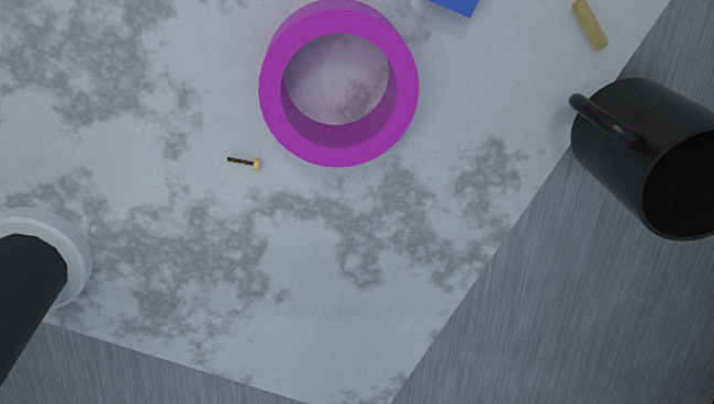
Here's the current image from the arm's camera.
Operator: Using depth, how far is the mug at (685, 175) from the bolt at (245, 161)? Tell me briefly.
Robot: About 32.0 centimeters apart.
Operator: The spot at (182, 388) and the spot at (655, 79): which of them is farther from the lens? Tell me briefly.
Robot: The spot at (182, 388) is farther.
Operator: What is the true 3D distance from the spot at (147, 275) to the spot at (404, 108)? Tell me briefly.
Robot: About 26.5 centimeters.
